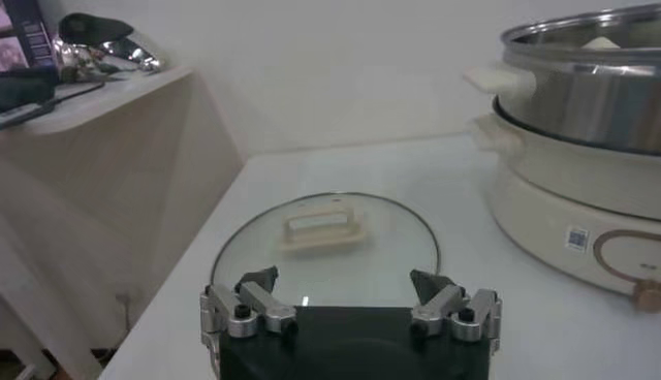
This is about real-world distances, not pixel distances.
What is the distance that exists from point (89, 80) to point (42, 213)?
517 millimetres

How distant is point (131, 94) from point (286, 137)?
304mm

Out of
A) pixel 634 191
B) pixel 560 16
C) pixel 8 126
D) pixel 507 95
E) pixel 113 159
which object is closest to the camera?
pixel 634 191

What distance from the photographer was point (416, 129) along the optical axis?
2.277 feet

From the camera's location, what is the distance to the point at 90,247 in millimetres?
952

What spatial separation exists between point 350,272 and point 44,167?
0.866 meters

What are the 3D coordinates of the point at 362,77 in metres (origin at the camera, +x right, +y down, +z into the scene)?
(0.057, -0.219, 0.658)

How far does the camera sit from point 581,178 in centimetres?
29.4

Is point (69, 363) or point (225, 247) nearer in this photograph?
point (225, 247)

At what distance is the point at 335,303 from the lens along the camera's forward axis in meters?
0.368

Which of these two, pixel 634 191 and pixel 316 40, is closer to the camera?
pixel 634 191

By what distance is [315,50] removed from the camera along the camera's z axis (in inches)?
25.25

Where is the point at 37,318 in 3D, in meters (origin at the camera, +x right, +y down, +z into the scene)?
(-0.818, 0.353, 0.934)

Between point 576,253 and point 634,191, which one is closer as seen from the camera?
point 634,191

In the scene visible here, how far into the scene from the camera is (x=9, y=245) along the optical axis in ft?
3.003

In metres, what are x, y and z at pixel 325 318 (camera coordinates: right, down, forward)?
(-0.003, 0.059, 0.156)

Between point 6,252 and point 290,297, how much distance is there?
0.970m

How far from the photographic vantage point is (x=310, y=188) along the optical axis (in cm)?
58.6

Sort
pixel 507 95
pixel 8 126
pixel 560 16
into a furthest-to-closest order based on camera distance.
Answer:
pixel 560 16 > pixel 8 126 > pixel 507 95

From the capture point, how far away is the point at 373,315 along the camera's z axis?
0.160 metres

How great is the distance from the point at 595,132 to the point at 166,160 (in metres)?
0.792

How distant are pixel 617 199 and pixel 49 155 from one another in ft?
3.516

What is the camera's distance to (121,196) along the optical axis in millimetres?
852
